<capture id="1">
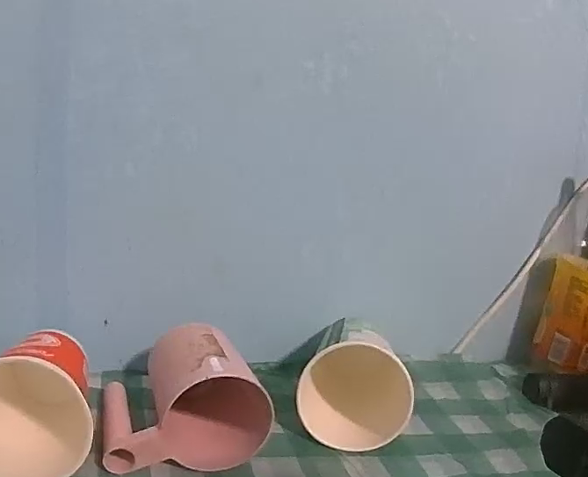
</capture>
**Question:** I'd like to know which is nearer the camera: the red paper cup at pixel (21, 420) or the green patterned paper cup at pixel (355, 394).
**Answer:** the red paper cup

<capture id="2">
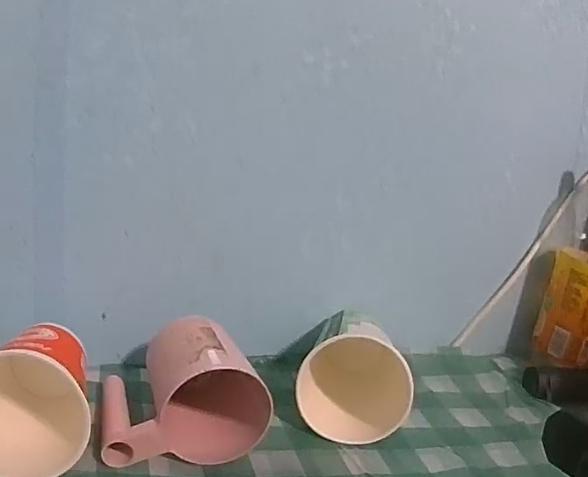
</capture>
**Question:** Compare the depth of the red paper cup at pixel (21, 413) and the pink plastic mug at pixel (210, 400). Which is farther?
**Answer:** the pink plastic mug

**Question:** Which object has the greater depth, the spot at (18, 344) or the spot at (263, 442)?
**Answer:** the spot at (263, 442)

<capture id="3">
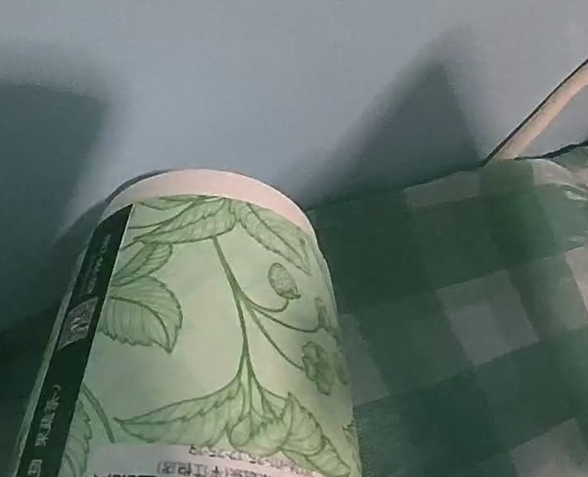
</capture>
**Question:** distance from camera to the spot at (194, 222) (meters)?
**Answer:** 0.103 m

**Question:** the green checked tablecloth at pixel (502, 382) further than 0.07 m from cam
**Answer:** yes

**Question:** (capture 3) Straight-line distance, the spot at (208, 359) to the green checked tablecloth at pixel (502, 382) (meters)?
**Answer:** 0.128 m

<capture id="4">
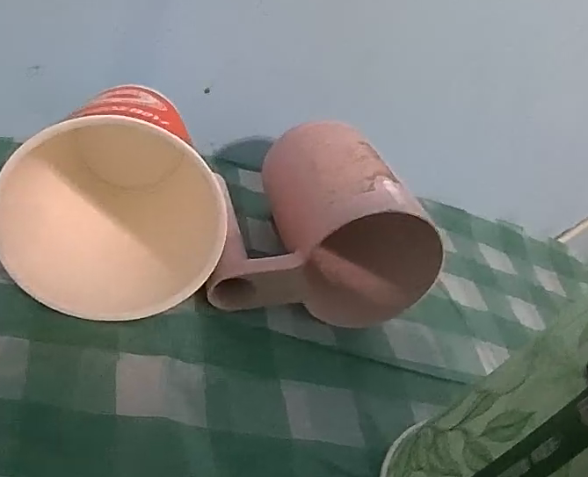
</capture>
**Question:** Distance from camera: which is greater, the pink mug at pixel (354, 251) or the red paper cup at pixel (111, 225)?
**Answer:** the pink mug

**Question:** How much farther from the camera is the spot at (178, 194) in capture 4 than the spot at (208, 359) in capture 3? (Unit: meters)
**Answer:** 0.131 m

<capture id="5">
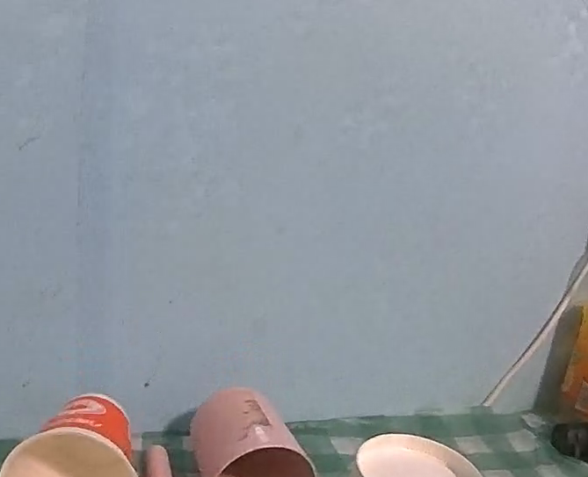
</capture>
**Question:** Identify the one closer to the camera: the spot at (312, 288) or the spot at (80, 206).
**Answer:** the spot at (80, 206)

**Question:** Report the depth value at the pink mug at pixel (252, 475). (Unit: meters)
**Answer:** 0.370 m

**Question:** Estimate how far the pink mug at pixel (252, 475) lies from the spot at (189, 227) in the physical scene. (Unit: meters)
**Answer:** 0.195 m

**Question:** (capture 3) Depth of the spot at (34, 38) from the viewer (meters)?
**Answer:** 0.087 m

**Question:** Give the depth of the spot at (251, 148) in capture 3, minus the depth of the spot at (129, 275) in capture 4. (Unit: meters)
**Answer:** -0.075 m

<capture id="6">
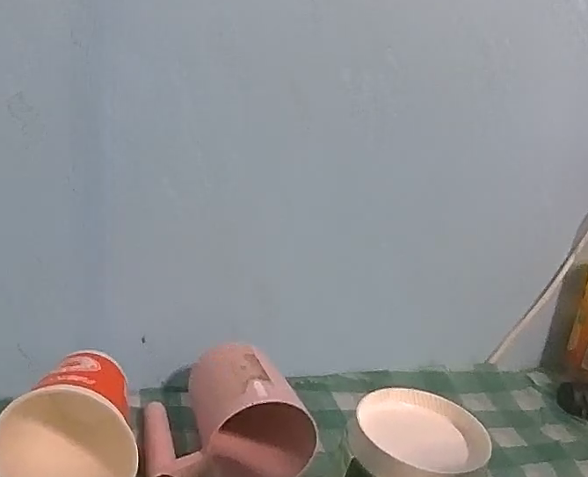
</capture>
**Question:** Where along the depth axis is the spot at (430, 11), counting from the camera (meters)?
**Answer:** 0.443 m

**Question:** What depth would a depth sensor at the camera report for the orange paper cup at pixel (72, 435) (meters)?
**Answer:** 0.309 m

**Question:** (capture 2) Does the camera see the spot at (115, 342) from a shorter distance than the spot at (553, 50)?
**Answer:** yes

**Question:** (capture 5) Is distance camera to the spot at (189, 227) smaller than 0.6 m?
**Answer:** yes

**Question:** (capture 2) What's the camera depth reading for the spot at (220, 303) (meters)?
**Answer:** 0.465 m

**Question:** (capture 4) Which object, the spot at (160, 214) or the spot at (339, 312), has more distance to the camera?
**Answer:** the spot at (339, 312)

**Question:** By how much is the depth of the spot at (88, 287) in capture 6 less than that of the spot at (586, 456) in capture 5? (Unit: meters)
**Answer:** 0.110 m

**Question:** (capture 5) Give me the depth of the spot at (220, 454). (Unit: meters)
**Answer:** 0.325 m

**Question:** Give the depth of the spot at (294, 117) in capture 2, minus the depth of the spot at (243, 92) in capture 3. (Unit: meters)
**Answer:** 0.318 m

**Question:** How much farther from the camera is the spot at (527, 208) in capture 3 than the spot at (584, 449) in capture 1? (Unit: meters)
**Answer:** 0.072 m

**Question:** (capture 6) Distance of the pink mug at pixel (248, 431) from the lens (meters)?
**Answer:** 0.375 m

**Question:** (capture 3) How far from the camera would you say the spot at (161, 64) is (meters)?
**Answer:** 0.109 m

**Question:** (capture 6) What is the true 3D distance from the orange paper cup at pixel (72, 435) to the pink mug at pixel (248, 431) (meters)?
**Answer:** 0.129 m

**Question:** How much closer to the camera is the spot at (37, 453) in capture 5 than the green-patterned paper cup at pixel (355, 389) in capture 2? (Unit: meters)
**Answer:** 0.136 m

